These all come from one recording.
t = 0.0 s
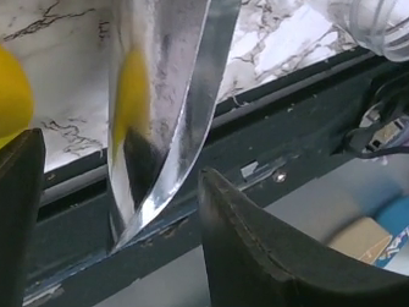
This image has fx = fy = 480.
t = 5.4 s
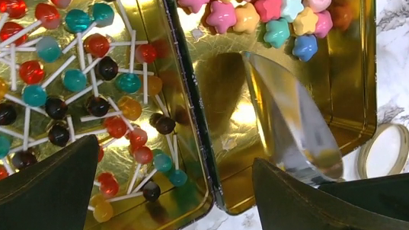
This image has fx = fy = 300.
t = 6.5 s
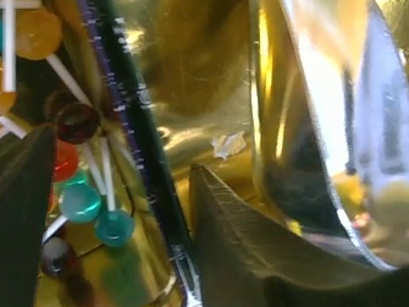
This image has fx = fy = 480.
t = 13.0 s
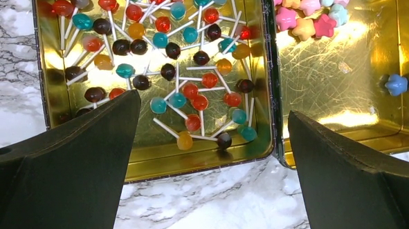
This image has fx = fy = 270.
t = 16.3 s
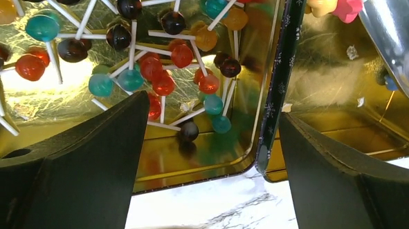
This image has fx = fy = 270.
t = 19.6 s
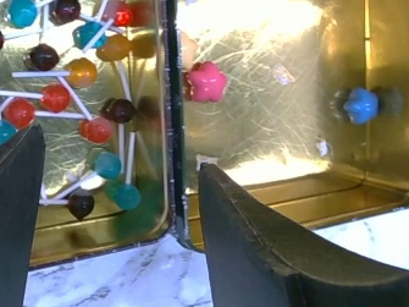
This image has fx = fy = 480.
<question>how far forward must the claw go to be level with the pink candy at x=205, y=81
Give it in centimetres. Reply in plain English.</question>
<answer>To be level with the pink candy at x=205, y=81, the gripper must still advance 10.7 centimeters.</answer>
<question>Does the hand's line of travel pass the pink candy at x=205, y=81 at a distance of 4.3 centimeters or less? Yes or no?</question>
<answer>no</answer>
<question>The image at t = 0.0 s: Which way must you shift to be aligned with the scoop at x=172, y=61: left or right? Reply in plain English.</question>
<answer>For alignment with the scoop at x=172, y=61, the direction of travel is right.</answer>
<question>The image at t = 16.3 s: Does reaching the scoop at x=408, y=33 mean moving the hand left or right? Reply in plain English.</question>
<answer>To line up with the scoop at x=408, y=33, the gripper must shift right.</answer>
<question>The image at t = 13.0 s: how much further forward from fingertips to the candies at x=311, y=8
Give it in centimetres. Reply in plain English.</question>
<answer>Counting only the direction the gripper points, the candies at x=311, y=8 are ahead of the jaw tips by 14.7 centimeters.</answer>
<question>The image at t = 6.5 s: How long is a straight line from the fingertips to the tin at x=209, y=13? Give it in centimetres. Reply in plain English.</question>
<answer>The separation between the fingertips and the tin at x=209, y=13 measures 6.6 centimeters.</answer>
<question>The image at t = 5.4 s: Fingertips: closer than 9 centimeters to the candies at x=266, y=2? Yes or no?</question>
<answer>no</answer>
